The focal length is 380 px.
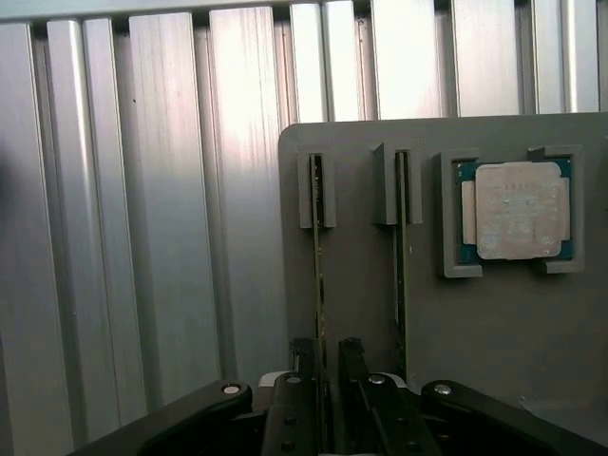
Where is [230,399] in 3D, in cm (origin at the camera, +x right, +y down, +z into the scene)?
(-1.8, 4.1, 9.3)

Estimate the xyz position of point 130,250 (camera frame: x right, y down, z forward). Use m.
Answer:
(-0.088, 0.009, 0.190)

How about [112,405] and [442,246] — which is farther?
[112,405]

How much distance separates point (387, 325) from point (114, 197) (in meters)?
0.151

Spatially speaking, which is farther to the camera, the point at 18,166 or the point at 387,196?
the point at 18,166

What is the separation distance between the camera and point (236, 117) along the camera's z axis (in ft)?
0.613

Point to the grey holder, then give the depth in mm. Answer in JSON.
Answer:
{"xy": [494, 333], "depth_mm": 182}

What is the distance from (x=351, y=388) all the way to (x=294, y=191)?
0.326 ft

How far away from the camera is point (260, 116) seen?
18.7 centimetres

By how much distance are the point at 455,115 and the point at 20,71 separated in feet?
0.719

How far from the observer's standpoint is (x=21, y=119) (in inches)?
7.34

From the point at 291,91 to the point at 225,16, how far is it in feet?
0.162

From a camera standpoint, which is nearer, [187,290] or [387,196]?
[387,196]

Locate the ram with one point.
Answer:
(320, 284)

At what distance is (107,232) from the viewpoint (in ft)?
0.623

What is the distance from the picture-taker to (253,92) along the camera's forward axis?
0.187 metres

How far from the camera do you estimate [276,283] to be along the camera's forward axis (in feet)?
0.616

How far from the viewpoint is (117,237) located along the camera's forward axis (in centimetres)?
19.0

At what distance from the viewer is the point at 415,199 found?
6.16 inches

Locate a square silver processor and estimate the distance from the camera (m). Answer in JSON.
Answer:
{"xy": [521, 212], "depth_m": 0.165}
